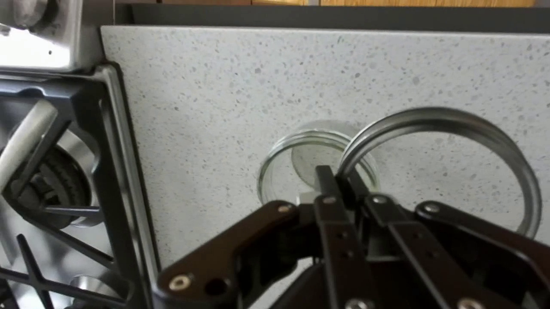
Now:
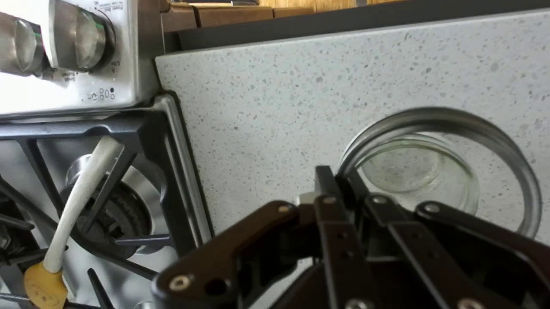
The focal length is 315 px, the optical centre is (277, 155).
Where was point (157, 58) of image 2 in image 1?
[102, 27]
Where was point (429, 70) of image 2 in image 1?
[358, 75]
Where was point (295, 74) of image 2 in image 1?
[235, 62]
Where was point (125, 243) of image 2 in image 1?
[55, 211]
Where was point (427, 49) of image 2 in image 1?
[358, 55]
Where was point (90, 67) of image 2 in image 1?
[30, 25]
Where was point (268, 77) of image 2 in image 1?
[209, 62]
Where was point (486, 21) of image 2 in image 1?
[411, 35]
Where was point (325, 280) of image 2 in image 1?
on the gripper
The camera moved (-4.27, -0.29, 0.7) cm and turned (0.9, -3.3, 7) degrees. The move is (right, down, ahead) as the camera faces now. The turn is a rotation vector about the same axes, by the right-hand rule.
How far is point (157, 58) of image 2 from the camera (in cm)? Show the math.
Match in image 1: (102, 27)
Lens distortion: small
With the camera's turn undone = (102, 27) rotated by (-0.9, 3.3, -7) degrees = (113, 57)
Parallax in x = 113 - 157 = -44 px
Pixels from centre = 113 - 277 = -164 px
Depth = (focal length * move right - pixels from centre * move ahead) / parallax = (315 * (-4.27) - (-164) * 0.7) / (-44) = (-1345.05 - (-114.8)) / (-44) = -1230.25 / (-44) = 28.0 cm
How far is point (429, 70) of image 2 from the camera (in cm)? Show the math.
Match in image 1: (358, 75)
Lens distortion: small
With the camera's turn undone = (358, 75) rotated by (-0.9, 3.3, -7) degrees = (367, 69)
Parallax in x = 367 - 429 = -62 px
Pixels from centre = 367 - 277 = 90 px
Depth = (focal length * move right - pixels from centre * move ahead) / parallax = (315 * (-4.27) - 90 * 0.7) / (-62) = (-1345.05 - 63) / (-62) = -1408.05 / (-62) = 22.7 cm
